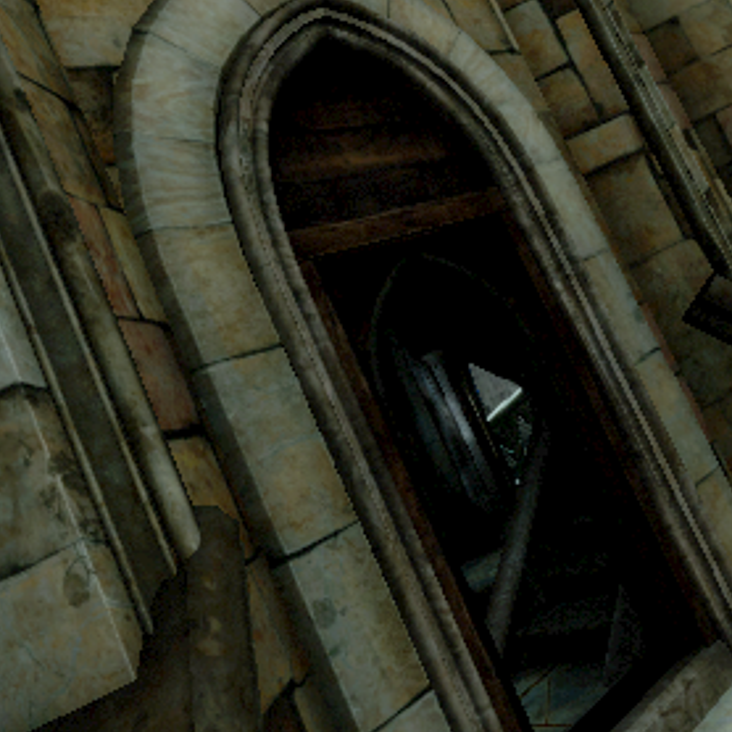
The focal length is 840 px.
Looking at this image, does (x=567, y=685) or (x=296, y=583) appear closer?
(x=296, y=583)

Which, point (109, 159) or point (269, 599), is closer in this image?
point (269, 599)

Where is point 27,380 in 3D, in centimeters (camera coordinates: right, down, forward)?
(-91, 2, 258)

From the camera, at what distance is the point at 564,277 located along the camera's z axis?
176 inches

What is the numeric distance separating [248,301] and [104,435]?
976mm

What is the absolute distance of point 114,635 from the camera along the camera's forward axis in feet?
8.18

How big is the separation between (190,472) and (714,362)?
10.3 feet

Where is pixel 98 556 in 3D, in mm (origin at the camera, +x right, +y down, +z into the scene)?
(-688, 491, 2538)

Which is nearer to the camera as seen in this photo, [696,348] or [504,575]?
[696,348]

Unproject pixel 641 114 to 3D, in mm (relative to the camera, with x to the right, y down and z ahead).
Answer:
(1671, -1532, 4764)

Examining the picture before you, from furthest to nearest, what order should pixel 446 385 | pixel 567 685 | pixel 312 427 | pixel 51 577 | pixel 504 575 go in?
pixel 446 385, pixel 504 575, pixel 567 685, pixel 312 427, pixel 51 577

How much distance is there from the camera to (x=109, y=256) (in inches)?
123

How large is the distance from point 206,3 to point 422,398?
755 cm

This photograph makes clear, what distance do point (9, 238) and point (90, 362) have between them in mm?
446

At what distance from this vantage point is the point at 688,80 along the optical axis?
6549 millimetres

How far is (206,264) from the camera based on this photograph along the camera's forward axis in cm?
345

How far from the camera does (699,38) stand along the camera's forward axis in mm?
6529

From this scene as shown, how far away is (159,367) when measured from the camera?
310 cm

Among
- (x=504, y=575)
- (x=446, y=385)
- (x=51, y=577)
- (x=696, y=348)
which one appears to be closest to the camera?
(x=51, y=577)

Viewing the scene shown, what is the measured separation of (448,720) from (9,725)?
1.51m

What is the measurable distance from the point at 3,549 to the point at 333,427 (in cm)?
122

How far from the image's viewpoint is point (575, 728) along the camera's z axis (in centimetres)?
397

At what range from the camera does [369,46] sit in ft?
14.0
